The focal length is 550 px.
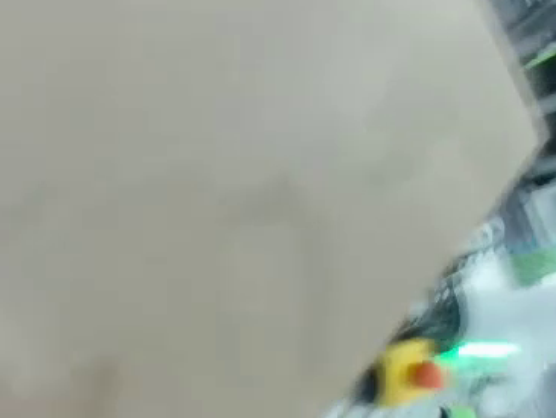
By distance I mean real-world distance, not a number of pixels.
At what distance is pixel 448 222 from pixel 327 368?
0.818 ft

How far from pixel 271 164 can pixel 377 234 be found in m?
0.142

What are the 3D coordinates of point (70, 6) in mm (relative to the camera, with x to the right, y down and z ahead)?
(-159, -160, 392)

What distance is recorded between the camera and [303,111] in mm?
517

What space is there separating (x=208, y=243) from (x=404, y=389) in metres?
0.365

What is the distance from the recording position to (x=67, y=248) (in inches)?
14.34

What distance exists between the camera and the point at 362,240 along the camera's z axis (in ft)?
1.762

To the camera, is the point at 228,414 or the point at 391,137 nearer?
the point at 228,414

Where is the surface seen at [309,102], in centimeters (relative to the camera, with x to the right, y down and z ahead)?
(3.0, -10.2, 52.2)

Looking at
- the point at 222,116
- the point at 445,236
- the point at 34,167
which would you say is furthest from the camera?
the point at 445,236

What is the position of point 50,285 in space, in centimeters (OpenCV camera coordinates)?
(-15.4, 5.0, 35.2)

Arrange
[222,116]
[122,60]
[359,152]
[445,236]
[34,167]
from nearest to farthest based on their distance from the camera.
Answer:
[34,167] < [122,60] < [222,116] < [359,152] < [445,236]

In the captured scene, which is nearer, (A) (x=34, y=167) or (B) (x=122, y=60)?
(A) (x=34, y=167)

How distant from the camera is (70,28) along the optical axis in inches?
15.33

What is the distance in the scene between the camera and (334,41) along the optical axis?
22.07 inches

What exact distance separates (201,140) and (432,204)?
297 mm

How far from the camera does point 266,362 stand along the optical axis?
447 millimetres

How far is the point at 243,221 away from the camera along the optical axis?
1.498 feet

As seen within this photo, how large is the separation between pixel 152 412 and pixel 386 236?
0.298 metres

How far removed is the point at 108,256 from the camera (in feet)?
1.252

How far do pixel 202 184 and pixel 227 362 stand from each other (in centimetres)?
14.3

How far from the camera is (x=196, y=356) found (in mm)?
409

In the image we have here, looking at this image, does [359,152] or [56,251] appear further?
[359,152]
